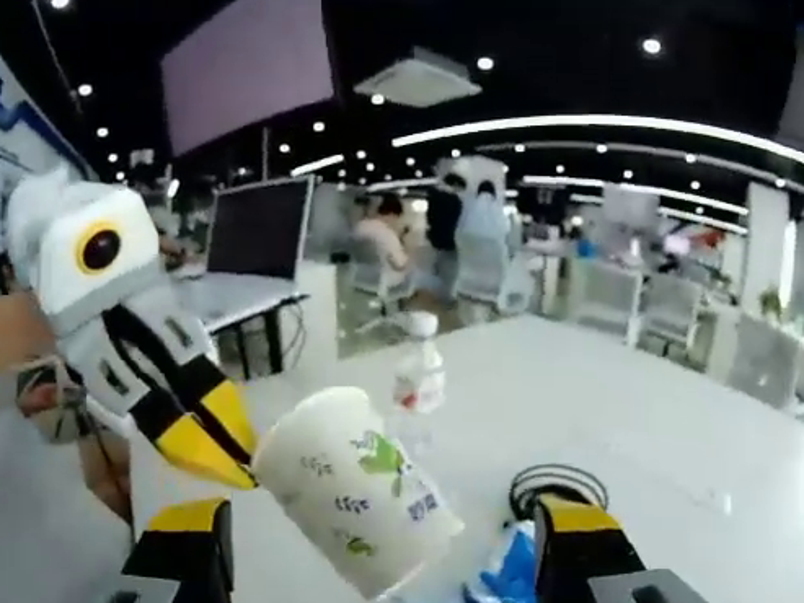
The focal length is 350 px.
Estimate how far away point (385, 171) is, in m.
4.729
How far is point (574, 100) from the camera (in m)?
2.596
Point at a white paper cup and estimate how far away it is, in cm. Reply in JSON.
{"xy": [346, 483], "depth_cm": 11.9}
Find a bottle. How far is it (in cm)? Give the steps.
Position in the image: (418, 393)
Edge pixels: (395, 383), (444, 385)
Size in the image = sqrt((444 - 395)^2 + (385 - 383)^2) = 49 px
Physical size ≈ 6.0 cm
Depth = focal length * physical size / size in the image = 350 * 6.0 / 49 = 42.9 cm
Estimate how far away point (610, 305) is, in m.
1.981
